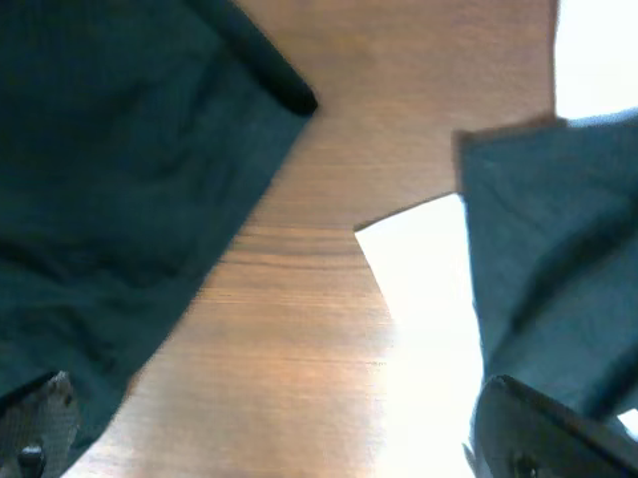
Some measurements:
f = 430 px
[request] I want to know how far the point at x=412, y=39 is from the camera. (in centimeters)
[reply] The camera is 24.9 centimeters from the point at x=412, y=39.
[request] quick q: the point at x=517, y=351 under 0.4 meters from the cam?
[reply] Yes.
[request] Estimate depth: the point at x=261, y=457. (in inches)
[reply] Looks like 13.6 inches.
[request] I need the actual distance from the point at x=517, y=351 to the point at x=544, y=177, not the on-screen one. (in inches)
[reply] ~4.4 inches
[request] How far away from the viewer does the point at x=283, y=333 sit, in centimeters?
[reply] That's 31.0 centimeters.
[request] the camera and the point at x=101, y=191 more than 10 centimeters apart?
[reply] Yes.
